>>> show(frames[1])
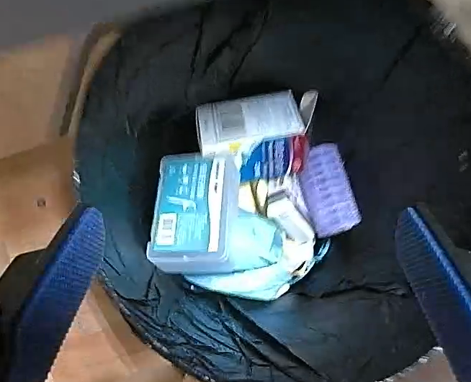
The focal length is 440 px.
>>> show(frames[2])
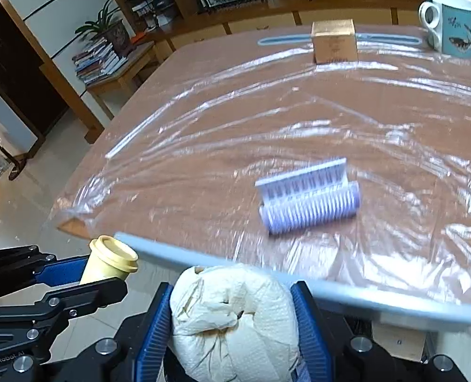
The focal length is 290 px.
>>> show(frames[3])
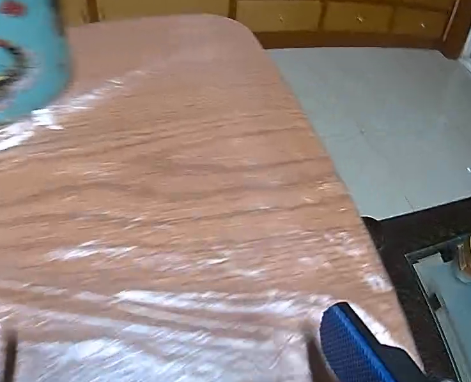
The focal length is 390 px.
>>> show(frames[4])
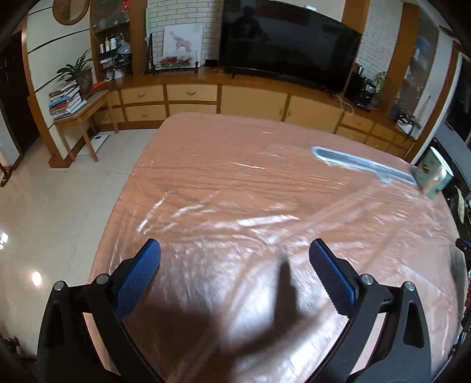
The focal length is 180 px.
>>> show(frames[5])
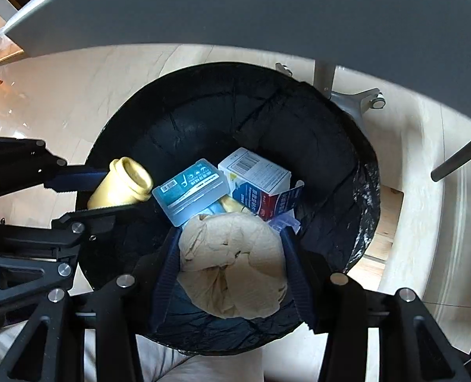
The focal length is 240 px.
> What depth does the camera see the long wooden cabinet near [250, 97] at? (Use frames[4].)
132.9 cm.
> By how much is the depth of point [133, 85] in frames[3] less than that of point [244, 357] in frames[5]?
10.8 cm.
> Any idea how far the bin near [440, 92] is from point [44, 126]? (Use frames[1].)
67.8 cm.
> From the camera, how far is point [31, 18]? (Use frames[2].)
128.6 cm.
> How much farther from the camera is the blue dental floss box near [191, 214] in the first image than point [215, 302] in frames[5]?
19.1 cm.
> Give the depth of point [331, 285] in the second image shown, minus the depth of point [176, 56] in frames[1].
-10.6 cm.
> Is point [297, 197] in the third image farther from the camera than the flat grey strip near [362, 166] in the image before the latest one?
No.
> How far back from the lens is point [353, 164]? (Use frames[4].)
22.4 cm.
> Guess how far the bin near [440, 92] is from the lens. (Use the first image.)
25.6 cm.
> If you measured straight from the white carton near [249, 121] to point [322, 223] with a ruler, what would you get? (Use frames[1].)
11.0 cm.
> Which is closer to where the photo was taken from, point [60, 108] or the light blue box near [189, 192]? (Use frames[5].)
The light blue box near [189, 192].
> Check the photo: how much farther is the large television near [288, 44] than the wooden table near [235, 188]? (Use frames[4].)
90.3 cm.
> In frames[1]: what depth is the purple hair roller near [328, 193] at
36.8 cm.
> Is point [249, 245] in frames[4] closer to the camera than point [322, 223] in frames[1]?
Yes.
